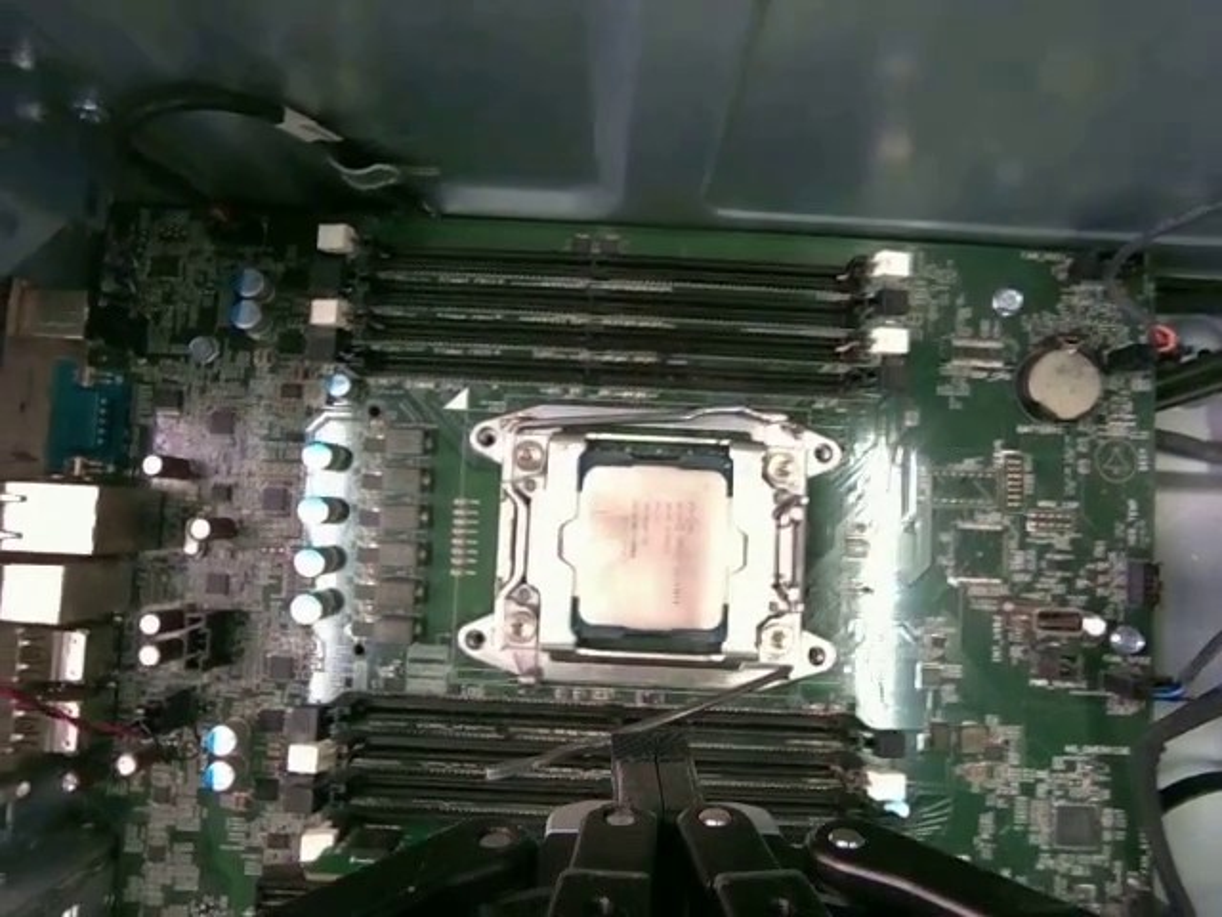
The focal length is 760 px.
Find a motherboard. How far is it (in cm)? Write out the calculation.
Pixel: (510, 488)
Edge pixels: (132, 562), (1150, 560)
Size in pixels = sqrt((1150 - 132)^2 + (562 - 560)^2) = 1018 px
Physical size ≈ 28.5 cm
Depth = focal length * physical size / size in pixels = 760 * 28.5 / 1018 = 21.3 cm
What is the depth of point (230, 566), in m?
0.209
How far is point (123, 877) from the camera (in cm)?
20.4
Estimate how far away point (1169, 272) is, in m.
0.230
